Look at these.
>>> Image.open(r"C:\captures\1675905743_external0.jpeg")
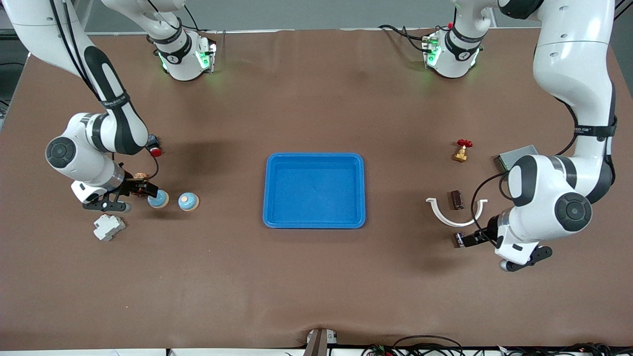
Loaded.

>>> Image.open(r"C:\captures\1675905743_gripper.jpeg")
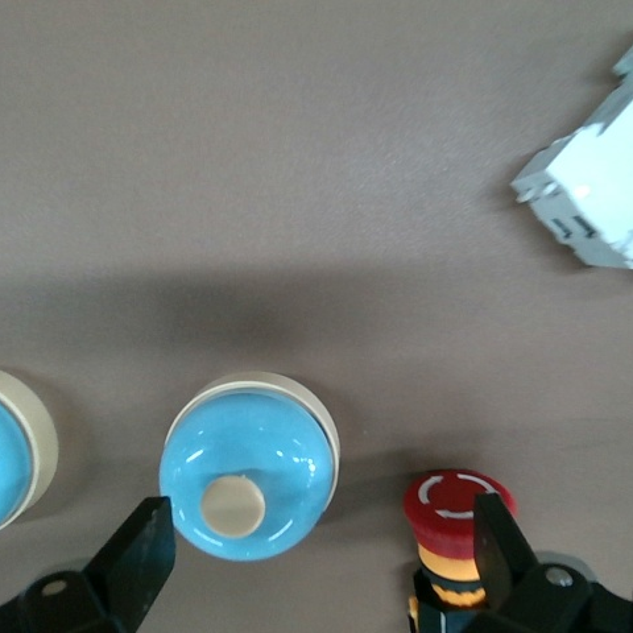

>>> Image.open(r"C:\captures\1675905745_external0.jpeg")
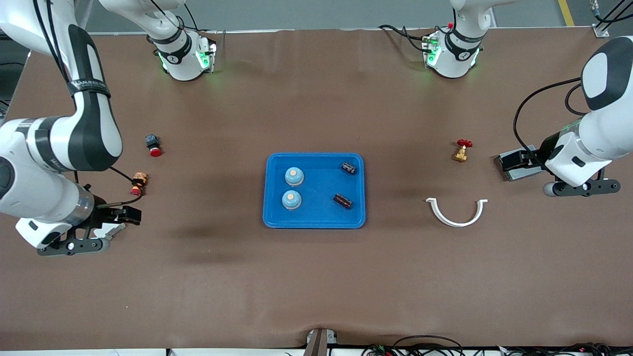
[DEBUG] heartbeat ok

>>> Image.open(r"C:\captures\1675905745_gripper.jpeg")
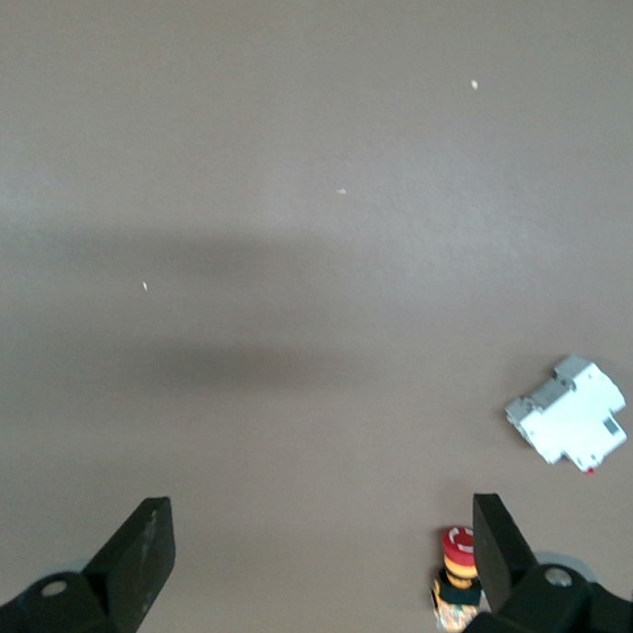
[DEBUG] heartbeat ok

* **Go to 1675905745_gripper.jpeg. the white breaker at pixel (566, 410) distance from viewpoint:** 38.8 centimeters
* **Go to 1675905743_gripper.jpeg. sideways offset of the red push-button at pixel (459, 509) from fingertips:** right 4.6 centimeters
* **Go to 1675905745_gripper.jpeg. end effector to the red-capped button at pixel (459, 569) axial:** 22.4 centimeters
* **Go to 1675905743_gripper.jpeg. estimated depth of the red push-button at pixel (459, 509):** 17.1 centimeters
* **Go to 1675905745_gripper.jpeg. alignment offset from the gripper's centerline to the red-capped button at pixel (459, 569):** right 9.6 centimeters, down 16.8 centimeters
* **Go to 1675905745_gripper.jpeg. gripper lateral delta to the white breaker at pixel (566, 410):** right 17.3 centimeters
